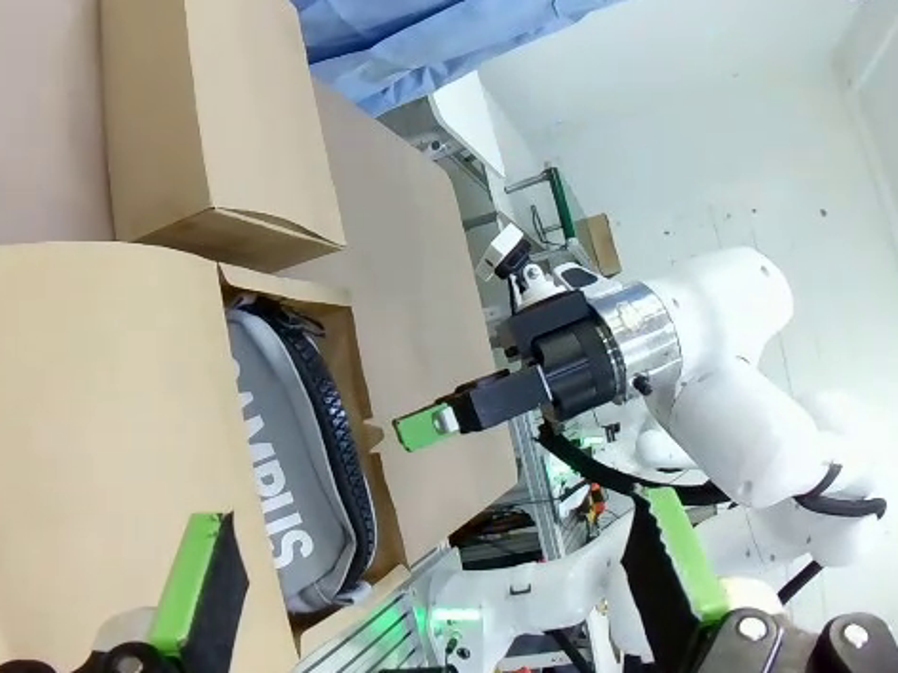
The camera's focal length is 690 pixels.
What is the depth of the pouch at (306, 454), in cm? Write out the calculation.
Physical size ≈ 20.5 cm
Edge pixels: (275, 307), (338, 605)
Apparent size = sqrt((338 - 275)^2 + (605 - 307)^2) = 305 px
Distance = focal length * physical size / apparent size = 690 * 20.5 / 305 = 46.4 cm
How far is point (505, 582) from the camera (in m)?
1.022
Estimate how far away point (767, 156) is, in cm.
299.9
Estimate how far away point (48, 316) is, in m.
0.285
